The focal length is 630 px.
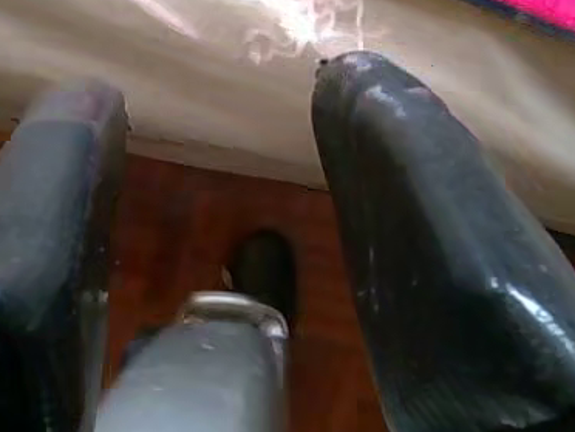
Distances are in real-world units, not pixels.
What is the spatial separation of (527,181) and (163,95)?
152 millimetres

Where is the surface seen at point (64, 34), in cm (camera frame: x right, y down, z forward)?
(-9.3, -7.5, 24.2)

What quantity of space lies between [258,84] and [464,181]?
188 millimetres

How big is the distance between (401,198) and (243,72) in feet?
0.609

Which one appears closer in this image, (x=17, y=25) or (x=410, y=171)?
(x=410, y=171)

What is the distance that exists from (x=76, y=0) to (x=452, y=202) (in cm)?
21.2

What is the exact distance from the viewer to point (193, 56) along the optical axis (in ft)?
0.793

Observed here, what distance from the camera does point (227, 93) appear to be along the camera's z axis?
248 millimetres

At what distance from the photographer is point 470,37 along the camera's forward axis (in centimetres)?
23.2

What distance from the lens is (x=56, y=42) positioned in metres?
0.245

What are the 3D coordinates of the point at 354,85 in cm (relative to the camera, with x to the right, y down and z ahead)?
(0.9, -1.8, 8.4)

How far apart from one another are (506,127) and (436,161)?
0.196m

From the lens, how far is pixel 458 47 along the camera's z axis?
23.4cm

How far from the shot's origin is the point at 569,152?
255mm

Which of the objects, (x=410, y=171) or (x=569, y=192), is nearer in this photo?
(x=410, y=171)

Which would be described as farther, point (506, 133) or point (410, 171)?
point (506, 133)

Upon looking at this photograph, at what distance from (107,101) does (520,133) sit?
204mm

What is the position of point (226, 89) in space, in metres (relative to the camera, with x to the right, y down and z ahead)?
(-0.025, -0.052, 0.247)

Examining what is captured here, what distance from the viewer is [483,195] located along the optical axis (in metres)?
0.065

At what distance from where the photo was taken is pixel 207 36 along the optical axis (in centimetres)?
23.6

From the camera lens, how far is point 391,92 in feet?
0.257
